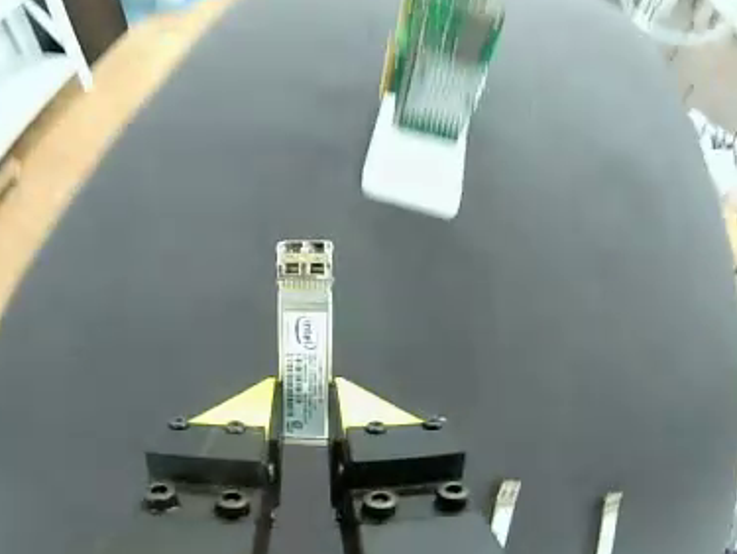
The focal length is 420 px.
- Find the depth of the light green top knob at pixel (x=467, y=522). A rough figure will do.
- Not in the image.
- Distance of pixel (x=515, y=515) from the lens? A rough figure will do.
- Approx. 23 centimeters.
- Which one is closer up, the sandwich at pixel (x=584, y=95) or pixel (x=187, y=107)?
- No sandwich visible.
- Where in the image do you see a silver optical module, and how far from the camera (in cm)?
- (x=305, y=327), 12 centimeters
